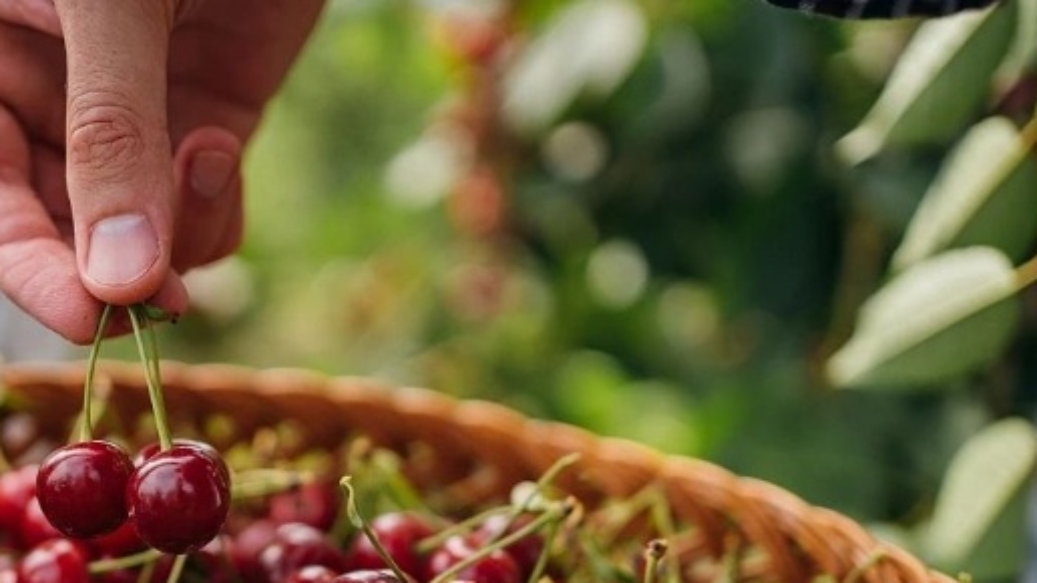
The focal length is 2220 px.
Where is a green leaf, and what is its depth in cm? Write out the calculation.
Position in the image: (931, 322)
Endpoints: (831, 378), (1015, 276)
Apparent size = √((1015 - 831)² + (378 - 276)²) = 210 px
True size ≈ 5.4 cm
Distance = focal length × true size / apparent size = 2220 × 5.4 / 210 = 57.1 cm
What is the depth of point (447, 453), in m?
0.600
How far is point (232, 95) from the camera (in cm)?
57.2
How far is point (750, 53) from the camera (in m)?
0.759
